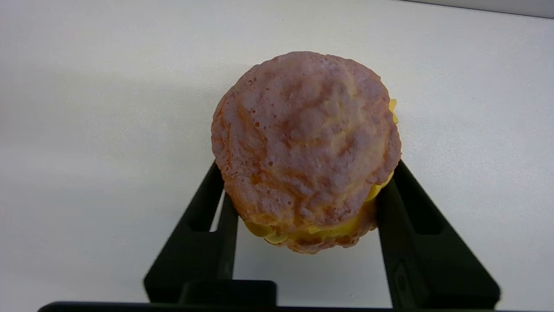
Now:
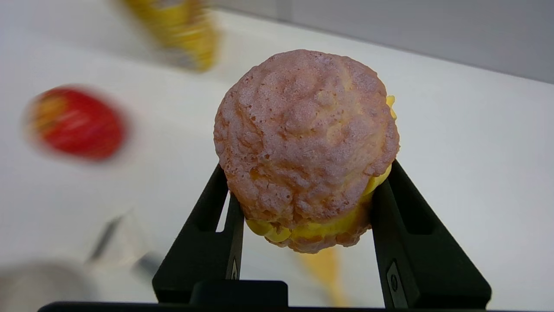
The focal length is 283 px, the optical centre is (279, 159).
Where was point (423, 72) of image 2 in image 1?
[384, 21]
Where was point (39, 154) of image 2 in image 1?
out of view
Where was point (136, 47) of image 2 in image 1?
out of view
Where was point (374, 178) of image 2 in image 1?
on the gripper
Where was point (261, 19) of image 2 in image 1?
out of view
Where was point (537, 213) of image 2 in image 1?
out of view
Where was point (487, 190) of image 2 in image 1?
[526, 264]
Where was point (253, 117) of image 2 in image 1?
moved
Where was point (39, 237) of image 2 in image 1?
out of view
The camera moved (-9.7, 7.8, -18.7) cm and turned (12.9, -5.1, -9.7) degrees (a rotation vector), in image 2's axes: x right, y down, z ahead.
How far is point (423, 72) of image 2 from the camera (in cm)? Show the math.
In image 1: (384, 21)
Lens distortion: small
Corrected for the turn = (384, 21) rotated by (-12.9, 5.1, 9.7) degrees = (421, 110)
Disparity in y = 110 - 72 = 38 px
Pixels from centre = 110 - 159 = -49 px
Depth = (focal length · move down - pixels from centre · move ahead) / disparity = (283 · 7.8 - (-49) · (-18.7)) / 38 = (2207.4 - 916.3) / 38 = 1291.1 / 38 = 34.0 cm
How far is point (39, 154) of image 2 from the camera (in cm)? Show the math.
In image 1: out of view, so can't triangulate
Depth ≈ 34.8 cm
